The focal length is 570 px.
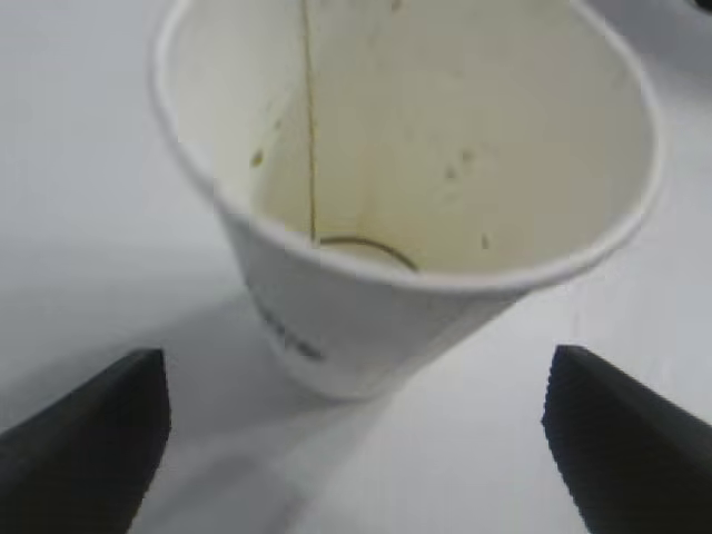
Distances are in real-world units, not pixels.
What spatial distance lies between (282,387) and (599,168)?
0.472 ft

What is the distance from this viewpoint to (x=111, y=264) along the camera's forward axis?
252 millimetres

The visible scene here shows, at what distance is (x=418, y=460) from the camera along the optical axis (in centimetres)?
21.2

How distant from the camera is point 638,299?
0.261 m

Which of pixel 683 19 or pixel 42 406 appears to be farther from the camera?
pixel 683 19

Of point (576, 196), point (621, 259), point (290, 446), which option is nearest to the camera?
point (576, 196)

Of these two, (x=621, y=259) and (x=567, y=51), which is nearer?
(x=567, y=51)

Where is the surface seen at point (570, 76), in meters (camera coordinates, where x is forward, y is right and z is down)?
(0.144, 0.052, -0.044)

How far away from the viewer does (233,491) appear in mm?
201

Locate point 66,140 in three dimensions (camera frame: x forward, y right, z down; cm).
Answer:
(28.7, -14.7, -5.5)

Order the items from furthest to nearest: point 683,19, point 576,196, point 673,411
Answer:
point 683,19
point 576,196
point 673,411

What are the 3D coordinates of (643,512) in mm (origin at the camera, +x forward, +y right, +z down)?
(88, 43, 40)

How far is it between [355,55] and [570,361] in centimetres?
10.7

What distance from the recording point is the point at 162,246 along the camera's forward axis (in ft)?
0.844

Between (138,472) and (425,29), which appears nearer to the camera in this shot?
(138,472)

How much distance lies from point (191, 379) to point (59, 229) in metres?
0.099

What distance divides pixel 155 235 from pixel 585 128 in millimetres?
191

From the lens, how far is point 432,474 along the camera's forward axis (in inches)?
8.26

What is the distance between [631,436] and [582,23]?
96mm

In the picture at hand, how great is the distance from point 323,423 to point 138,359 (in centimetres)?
11.9

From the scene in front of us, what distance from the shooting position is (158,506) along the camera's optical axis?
196 millimetres

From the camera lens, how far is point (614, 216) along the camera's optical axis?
122 millimetres

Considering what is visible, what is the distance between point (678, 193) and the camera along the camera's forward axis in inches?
11.62
